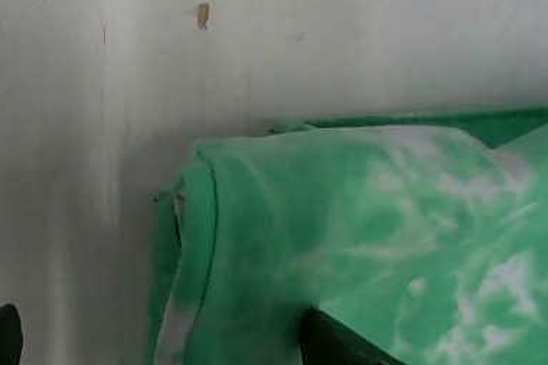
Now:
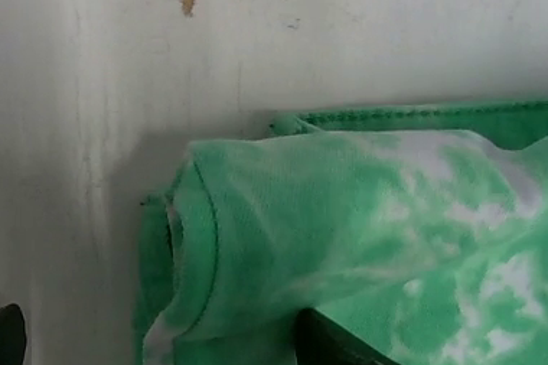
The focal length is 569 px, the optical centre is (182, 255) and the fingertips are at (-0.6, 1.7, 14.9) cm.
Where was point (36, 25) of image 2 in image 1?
[67, 37]
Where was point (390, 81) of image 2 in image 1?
[388, 89]
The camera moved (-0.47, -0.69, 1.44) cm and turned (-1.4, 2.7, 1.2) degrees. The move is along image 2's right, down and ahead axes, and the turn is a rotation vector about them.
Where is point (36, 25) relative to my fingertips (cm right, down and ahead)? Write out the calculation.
Match in image 1: (67, 37)
Lens distortion: small
Corrected for the turn = (67, 37) rotated by (1.4, -2.7, -1.2) degrees = (33, 21)
Shift in y = 21 - 25 = -4 px, too small to triangulate
Estimated depth ~ 13.5 cm
Right of the camera = (x - centre x) * depth / focal length = (36 - 182) * 13.5 / 569 = -3.5 cm
Down from the camera = (y - centre y) * depth / focal length = (25 - 255) * 13.5 / 569 = -5.5 cm
From the fingertips = (right, down, depth) - fingertips = (-3.5, -5.5, 13.5) - (-0.6, 1.7, 14.9) = (-2.9, -7.2, -1.4) cm
Would closing now pinch that exact spot? no
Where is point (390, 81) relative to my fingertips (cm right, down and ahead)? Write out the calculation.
Match in image 1: (388, 89)
Lens distortion: small
Corrected for the turn = (388, 89) rotated by (1.4, -2.7, -1.2) degrees = (356, 73)
Shift in x = 356 - 390 = -34 px
Pixels from centre = 356 - 182 = 174 px
Depth = (focal length * move right - pixels from centre * move ahead) / shift = (569 * (-0.47) - 174 * 1.44) / (-34) = (-267.43 - 250.56) / (-34) = -517.99 / (-34) = 15.2 cm
Right of the camera = (x - centre x) * depth / focal length = (390 - 182) * 15.2 / 569 = 5.6 cm
Down from the camera = (y - centre y) * depth / focal length = (81 - 255) * 15.2 / 569 = -4.6 cm
From the fingertips = (right, down, depth) - fingertips = (5.6, -4.6, 15.2) - (-0.6, 1.7, 14.9) = (6.2, -6.3, 0.3) cm
Would closing now pinch that exact spot? no
